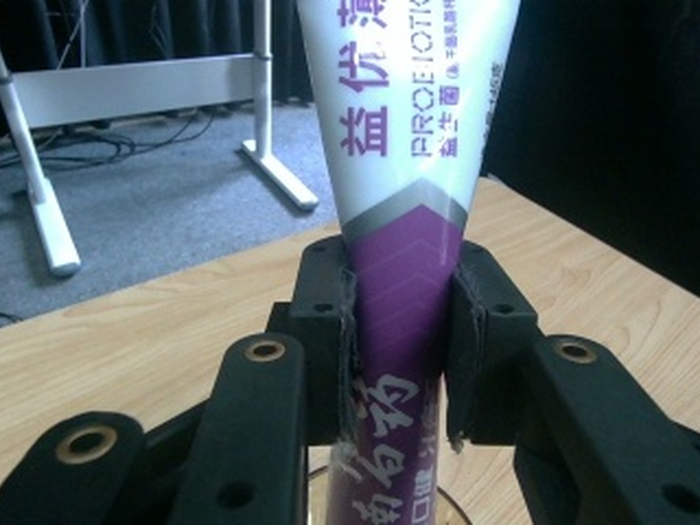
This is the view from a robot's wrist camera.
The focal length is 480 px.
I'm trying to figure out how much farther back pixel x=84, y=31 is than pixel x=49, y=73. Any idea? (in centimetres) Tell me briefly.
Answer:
Approximately 41.5 centimeters.
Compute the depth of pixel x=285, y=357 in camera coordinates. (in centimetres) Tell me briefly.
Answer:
7.1 centimeters from the camera.
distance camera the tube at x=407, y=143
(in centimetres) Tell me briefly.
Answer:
Approximately 8.3 centimeters.
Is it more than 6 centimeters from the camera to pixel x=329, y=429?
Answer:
yes
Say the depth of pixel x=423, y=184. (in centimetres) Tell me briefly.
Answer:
8.5 centimeters from the camera.
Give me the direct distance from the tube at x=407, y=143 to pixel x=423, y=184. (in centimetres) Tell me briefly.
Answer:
Straight line: 0.8 centimeters.
